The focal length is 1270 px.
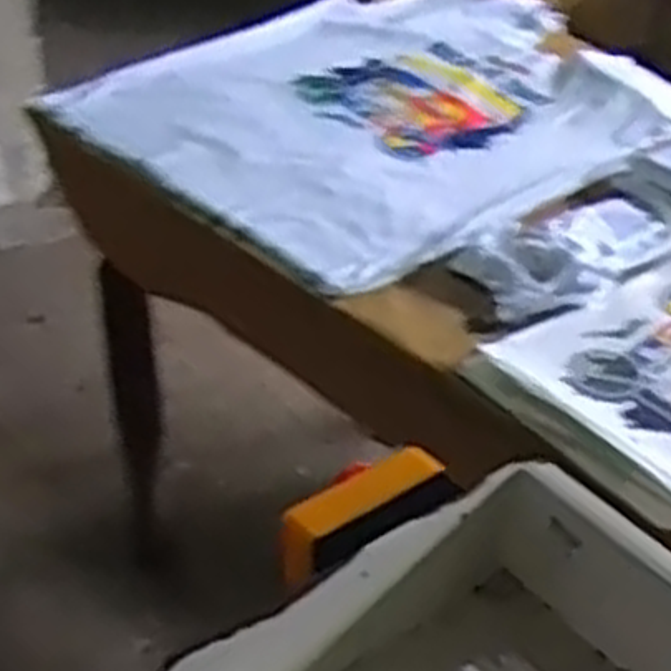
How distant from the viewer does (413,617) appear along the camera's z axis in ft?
2.69

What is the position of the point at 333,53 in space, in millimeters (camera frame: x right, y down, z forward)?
(1, -373, 1719)

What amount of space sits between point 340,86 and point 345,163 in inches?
7.02

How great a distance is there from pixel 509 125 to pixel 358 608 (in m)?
0.94

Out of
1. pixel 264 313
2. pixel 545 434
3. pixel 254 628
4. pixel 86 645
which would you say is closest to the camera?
pixel 254 628

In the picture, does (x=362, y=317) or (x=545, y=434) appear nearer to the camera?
(x=545, y=434)

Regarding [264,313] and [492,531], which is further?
[264,313]

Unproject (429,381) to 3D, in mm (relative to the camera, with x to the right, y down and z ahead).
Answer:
(86, 42, 1157)

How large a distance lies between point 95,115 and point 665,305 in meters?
0.73

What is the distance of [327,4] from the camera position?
1.84 meters

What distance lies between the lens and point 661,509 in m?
1.00

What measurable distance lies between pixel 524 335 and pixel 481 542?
0.41 meters

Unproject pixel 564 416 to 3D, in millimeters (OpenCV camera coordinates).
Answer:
(198, 70, 1089)

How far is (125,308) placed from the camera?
172.5 centimetres

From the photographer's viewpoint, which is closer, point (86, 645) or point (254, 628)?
point (254, 628)

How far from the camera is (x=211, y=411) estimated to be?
212.6 centimetres

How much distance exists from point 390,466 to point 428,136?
768mm

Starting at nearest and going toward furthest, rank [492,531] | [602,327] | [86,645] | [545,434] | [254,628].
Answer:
[254,628] → [492,531] → [545,434] → [602,327] → [86,645]

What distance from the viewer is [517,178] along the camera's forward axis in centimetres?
147.4

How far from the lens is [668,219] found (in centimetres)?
138.2

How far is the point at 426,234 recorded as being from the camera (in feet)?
4.50

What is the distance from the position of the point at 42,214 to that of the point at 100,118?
117.1 centimetres

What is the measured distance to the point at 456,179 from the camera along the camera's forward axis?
1452mm
